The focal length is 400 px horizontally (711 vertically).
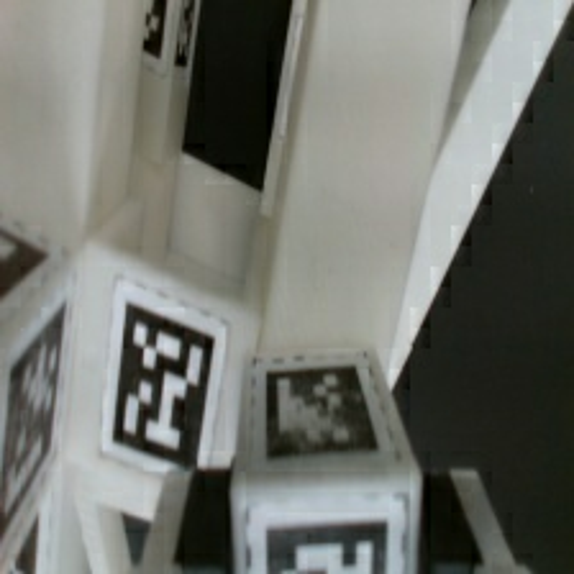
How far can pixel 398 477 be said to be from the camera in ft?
0.208

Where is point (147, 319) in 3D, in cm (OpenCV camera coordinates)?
(-3.3, 0.5, 9.4)

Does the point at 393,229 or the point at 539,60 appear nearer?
the point at 393,229

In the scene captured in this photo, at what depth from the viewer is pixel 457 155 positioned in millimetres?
160

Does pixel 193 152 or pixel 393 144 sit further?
pixel 193 152

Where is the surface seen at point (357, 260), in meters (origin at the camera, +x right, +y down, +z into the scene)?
(0.015, -0.003, 0.094)

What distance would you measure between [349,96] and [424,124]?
1.6 cm

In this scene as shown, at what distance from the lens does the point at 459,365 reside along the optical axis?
8.14 inches

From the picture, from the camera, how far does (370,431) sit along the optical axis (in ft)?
0.227

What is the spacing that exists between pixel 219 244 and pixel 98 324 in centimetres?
9.8

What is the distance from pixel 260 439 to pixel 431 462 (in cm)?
17.0

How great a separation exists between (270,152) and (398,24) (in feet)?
0.285

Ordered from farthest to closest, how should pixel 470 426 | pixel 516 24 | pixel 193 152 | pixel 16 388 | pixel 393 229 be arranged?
pixel 470 426 > pixel 193 152 > pixel 516 24 > pixel 393 229 > pixel 16 388

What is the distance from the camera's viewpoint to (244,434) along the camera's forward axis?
70 mm

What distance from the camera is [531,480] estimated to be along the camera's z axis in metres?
0.221

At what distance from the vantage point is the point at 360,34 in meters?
0.085

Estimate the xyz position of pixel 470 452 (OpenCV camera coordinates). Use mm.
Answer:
(95, 51, 215)

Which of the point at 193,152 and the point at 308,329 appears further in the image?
the point at 193,152

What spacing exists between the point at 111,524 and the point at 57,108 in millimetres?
68

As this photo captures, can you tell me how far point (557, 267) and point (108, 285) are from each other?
0.206 meters

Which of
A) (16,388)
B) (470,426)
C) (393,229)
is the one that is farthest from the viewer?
(470,426)

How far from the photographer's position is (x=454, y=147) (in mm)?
160

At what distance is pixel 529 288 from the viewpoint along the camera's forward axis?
203 mm
